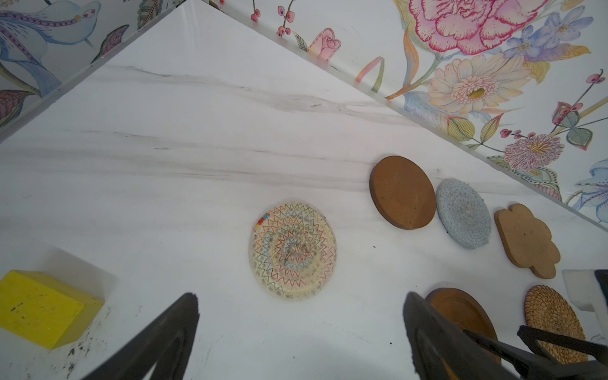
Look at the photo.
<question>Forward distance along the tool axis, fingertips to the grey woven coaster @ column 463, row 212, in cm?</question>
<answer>22.0 centimetres</answer>
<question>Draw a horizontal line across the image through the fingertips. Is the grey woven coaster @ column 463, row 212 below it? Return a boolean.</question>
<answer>false</answer>
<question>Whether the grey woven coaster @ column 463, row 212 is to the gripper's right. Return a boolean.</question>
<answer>true</answer>
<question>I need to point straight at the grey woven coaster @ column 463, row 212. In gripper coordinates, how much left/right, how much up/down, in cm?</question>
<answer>25.7 centimetres right / 10.1 centimetres down</answer>
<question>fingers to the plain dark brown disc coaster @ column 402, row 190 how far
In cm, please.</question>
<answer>26.7 centimetres</answer>
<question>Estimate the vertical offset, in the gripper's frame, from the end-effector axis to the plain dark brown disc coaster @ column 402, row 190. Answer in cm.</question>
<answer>6.0 centimetres down</answer>
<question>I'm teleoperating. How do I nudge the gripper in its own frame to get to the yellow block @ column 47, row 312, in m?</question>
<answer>0.188 metres left / 0.062 metres down / 0.039 metres forward</answer>
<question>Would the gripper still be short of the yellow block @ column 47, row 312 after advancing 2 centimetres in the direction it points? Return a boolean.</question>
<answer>true</answer>
